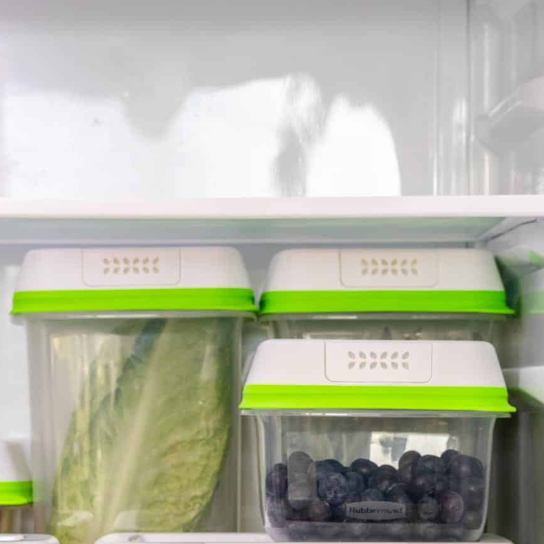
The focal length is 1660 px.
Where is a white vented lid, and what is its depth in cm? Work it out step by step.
Pixel: (374, 376)
Edge pixels: (249, 376), (503, 378)
Size in the image = sqrt((503 - 249)**2 + (378 - 376)**2) = 254 px
True size ~ 16.1 cm
Distance from the camera = focal length * true size / size in the image = 1660 * 16.1 / 254 = 105.2 cm
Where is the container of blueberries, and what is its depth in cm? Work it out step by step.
Pixel: (374, 438)
Edge pixels: (258, 433), (489, 440)
Size in the image = sqrt((489 - 258)**2 + (440 - 433)**2) = 231 px
True size ~ 14.8 cm
Distance from the camera = focal length * true size / size in the image = 1660 * 14.8 / 231 = 106.4 cm
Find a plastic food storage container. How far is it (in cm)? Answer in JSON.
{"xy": [131, 404], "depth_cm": 116.2}
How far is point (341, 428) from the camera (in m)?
1.063
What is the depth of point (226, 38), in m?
1.285
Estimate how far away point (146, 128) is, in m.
1.288
